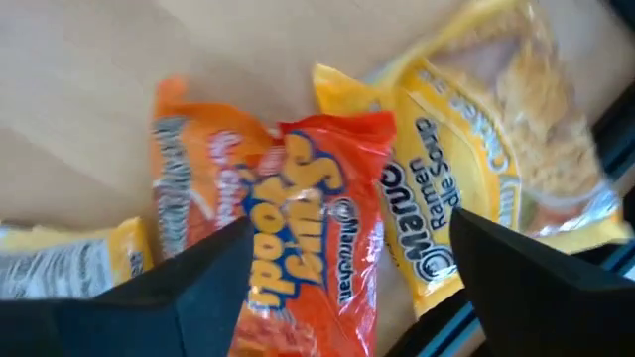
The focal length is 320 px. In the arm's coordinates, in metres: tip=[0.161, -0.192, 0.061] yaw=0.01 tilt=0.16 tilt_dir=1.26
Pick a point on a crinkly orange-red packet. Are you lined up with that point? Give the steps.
Crinkly orange-red packet: at (312, 202)
Going straight down, the gripper lands at: (338, 212)
Offset right in the image ≈ -0.011 m
Offset up in the image ≈ 0.003 m
Image right, in the arm's axes = (cos(yaw), sin(yaw)) = (cos(0.01), sin(0.01)) = (1.000, 0.010)
Image up, in the arm's axes = (-sin(yaw), cos(yaw)) = (-0.010, 1.000)
Move = offset right × image right + offset up × image up = -0.011 × (1.000, 0.010) + 0.003 × (-0.010, 1.000) = (-0.011, 0.003) m
Target = tip + move = (0.161, -0.192) + (-0.011, 0.003) = (0.150, -0.189) m
Length of the move = √((-0.011)² + 0.003²) = 0.011 m
Lined up (within 0.02 m)? 0.011 < 0.02, so yes
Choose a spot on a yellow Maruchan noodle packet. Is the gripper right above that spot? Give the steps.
Yellow Maruchan noodle packet: at (494, 152)
Going straight down, the gripper lands at: (338, 212)
Offset right in the image ≈ 0.075 m
Offset up in the image ≈ 0.021 m
Image right, in the arm's axes = (cos(yaw), sin(yaw)) = (cos(0.01), sin(0.01)) = (1.000, 0.010)
Image up, in the arm's axes = (-sin(yaw), cos(yaw)) = (-0.010, 1.000)
Move = offset right × image right + offset up × image up = 0.075 × (1.000, 0.010) + 0.021 × (-0.010, 1.000) = (0.075, 0.022) m
Target = tip + move = (0.161, -0.192) + (0.075, 0.022) = (0.236, -0.170) m
Length of the move = √(0.075² + 0.022²) = 0.078 m
Lined up (within 0.02 m)? 0.078 ≥ 0.02, so no
